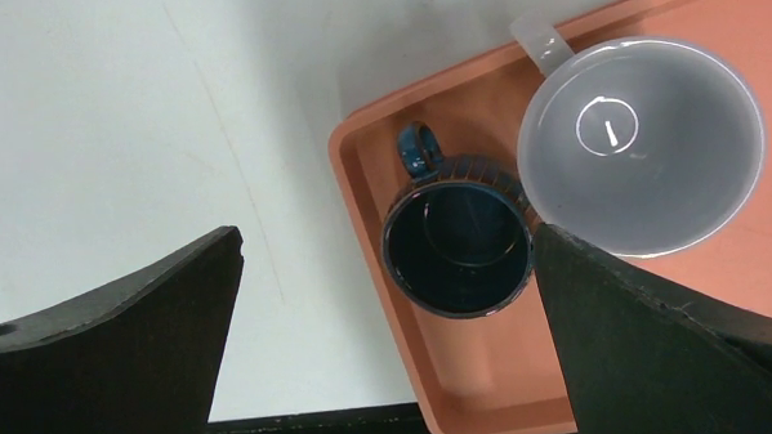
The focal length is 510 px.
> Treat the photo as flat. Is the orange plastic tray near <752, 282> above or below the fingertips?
In the photo, the orange plastic tray near <752, 282> is below the fingertips.
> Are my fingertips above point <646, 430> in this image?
Yes.
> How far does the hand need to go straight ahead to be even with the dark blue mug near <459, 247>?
It's 7.8 cm.
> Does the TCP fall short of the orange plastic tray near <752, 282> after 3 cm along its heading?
Yes
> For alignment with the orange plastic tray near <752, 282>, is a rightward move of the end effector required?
Yes
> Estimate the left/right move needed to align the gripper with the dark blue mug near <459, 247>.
It's 4.3 cm to the right.
